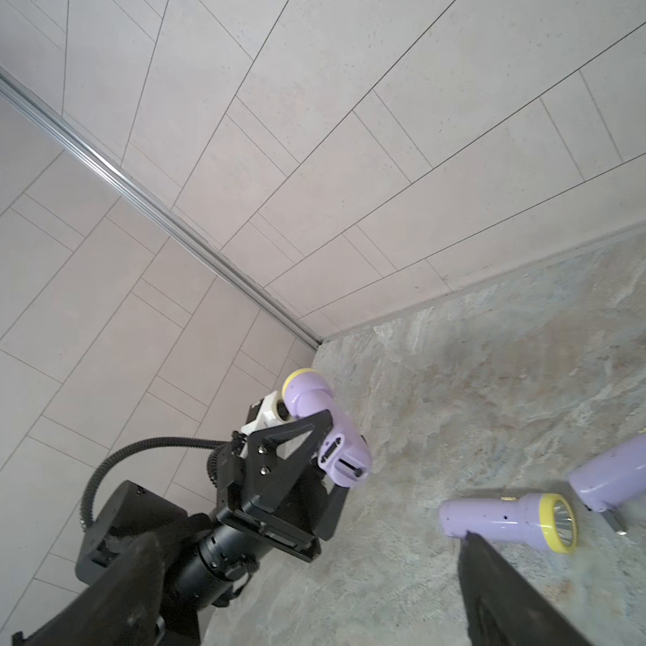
Along the line the hand is pointing, how far ahead of the fingertips does the held flashlight seen at (345, 429) lie? No need to be exact. Reply in plain English.
169 millimetres along the approach axis.

Sideways adjustment for the held flashlight seen at (345, 429)? No need to be exact. Reply in plain English.
Around 31 millimetres to the right.

